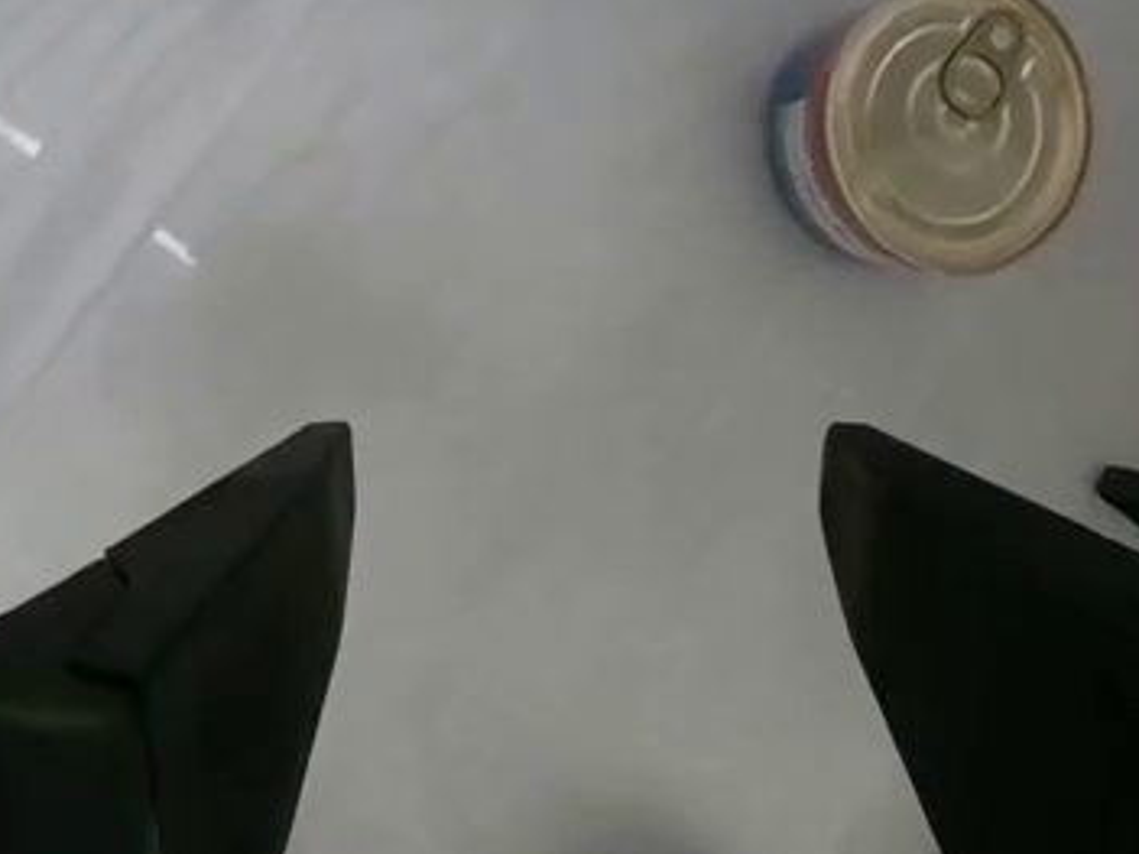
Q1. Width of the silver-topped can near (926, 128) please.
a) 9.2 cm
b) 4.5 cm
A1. a)

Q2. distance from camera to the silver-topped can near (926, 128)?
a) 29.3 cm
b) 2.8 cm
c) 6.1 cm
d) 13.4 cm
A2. a)

